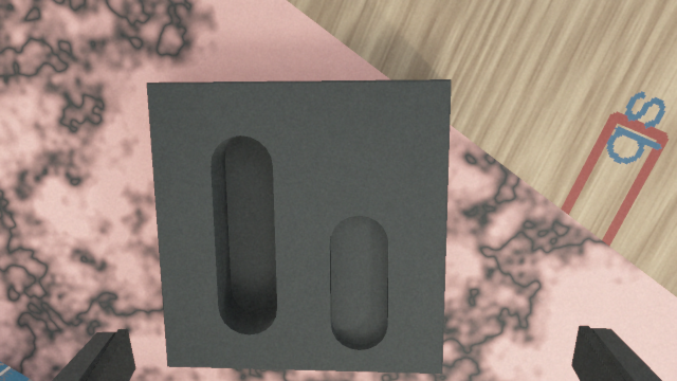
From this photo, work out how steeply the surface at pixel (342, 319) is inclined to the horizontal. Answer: About 0°.
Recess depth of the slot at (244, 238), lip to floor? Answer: About 1.3 centimetres.
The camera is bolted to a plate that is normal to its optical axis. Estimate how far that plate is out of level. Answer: About 11°.
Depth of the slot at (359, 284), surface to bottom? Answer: About 0.3 centimetres.
